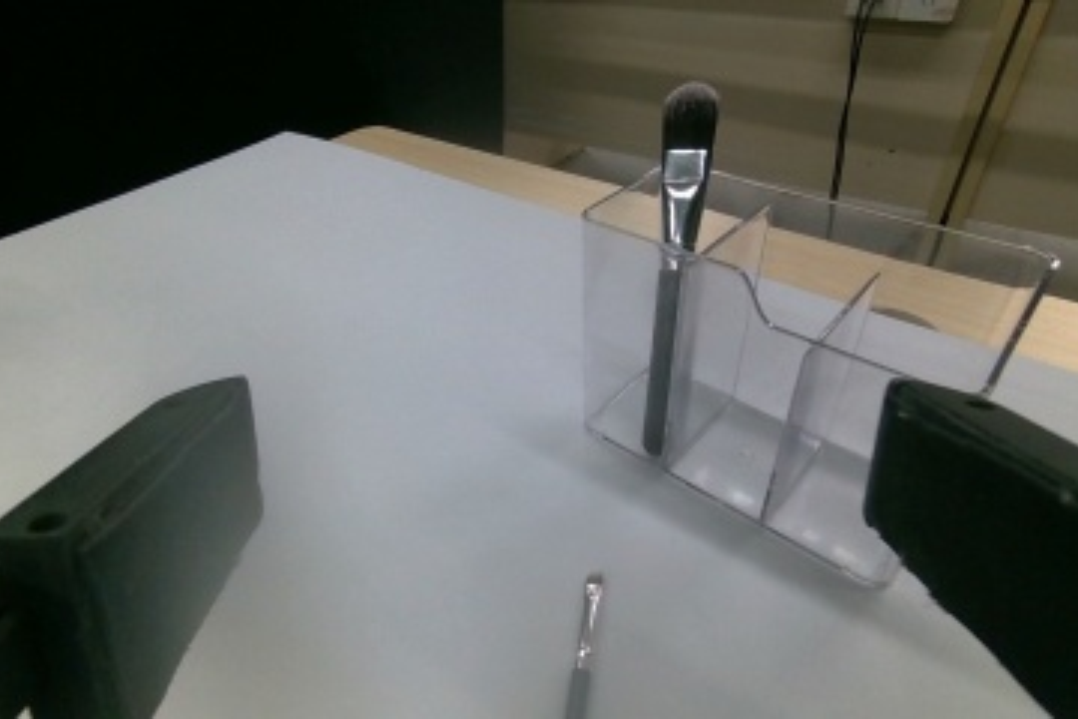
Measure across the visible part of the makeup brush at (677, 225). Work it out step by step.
Real size ~ 14.0 cm
Endpoints: (649, 450), (695, 82)
Apparent size = sqrt((695 - 649)**2 + (450 - 82)**2) = 371 px
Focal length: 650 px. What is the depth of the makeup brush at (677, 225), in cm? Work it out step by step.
Distance from the camera = focal length * real size / apparent size = 650 * 14.0 / 371 = 24.5 cm
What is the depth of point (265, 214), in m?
0.483
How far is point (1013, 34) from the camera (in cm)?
106.4
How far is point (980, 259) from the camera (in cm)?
19.3
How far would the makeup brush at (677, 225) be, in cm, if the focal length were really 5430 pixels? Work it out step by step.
Distance from the camera = focal length * real size / apparent size = 5430 * 14.0 / 371 = 204.9 cm
